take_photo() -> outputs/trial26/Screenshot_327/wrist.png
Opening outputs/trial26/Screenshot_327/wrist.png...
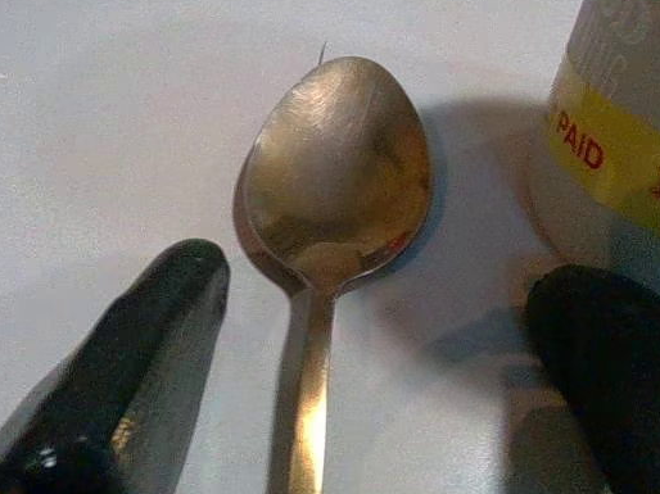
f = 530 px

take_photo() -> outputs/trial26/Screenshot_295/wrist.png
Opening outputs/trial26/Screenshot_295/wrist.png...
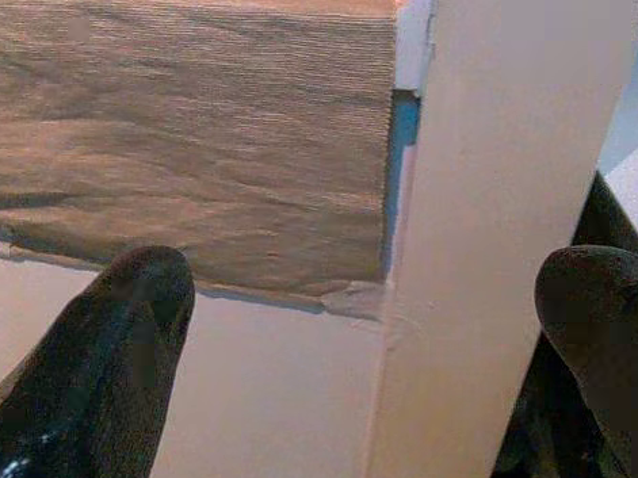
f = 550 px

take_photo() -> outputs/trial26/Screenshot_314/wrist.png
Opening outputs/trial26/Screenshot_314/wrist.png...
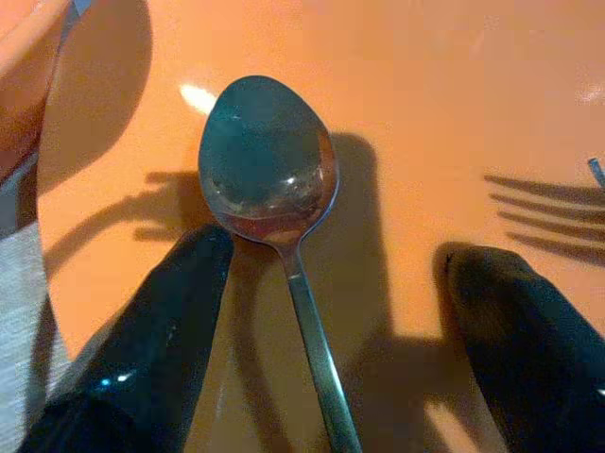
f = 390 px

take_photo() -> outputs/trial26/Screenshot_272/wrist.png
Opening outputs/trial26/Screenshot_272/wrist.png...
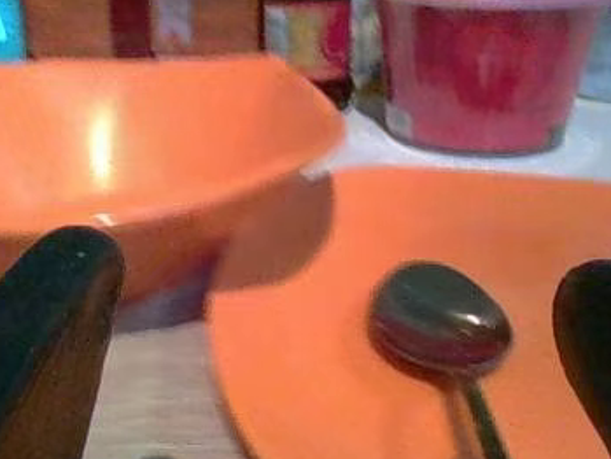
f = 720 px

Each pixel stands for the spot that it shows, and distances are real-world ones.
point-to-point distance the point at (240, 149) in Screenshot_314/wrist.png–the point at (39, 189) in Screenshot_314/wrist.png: 2.4 inches
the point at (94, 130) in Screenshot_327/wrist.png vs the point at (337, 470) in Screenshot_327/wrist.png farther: The point at (94, 130) in Screenshot_327/wrist.png
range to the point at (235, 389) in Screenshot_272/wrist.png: 7.3 inches
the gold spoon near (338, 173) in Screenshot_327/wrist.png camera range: 4.3 inches
